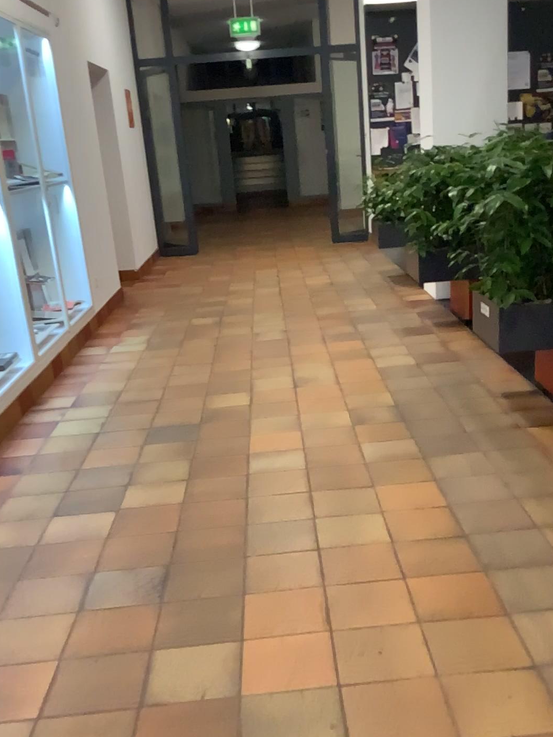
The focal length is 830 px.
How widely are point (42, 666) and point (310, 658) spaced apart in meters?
0.74

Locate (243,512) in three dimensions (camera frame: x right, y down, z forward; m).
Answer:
(-0.12, 0.54, 3.12)

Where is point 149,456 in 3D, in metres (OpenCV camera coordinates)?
(-0.57, 0.40, 3.76)

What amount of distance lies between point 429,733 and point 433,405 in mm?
2382

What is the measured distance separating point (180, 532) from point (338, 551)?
1.99 feet

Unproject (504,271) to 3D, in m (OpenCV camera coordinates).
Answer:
(1.01, -0.43, 3.66)

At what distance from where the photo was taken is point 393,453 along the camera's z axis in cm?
357

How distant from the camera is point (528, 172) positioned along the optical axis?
3.64 meters

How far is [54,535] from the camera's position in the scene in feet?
10.1

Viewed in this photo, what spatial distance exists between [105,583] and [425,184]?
2486 mm

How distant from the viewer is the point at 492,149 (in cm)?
386

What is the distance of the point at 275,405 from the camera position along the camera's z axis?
431cm

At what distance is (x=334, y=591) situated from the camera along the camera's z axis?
2514 millimetres

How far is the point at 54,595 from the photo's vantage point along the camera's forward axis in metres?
2.65

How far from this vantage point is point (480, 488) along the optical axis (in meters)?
3.15

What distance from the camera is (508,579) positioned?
2.48 metres
